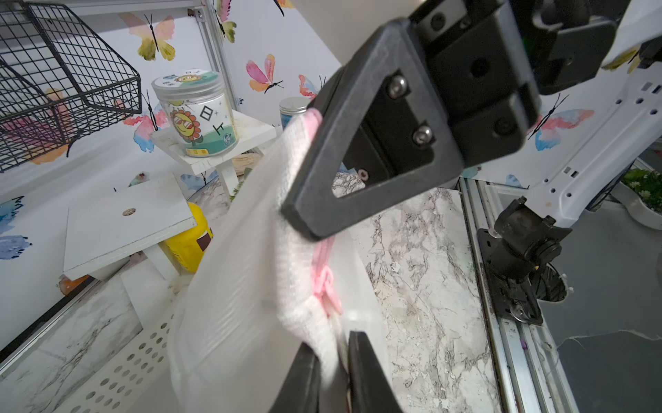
Operator: Sweeping sideways from the photo's centre, which direction gets you to the edge without ever passing the perforated white basket at (111, 390), left or right?
Robot: Right
Operator: Rotate the picture 90 degrees anticlockwise: which edge, top or bottom, is the perforated white basket at (111, 390) now closer to?
Robot: Bottom
Operator: To drag the yellow bottle at (187, 245) away from the centre of the photo, which way should it be pulled, left or right?
Robot: Left
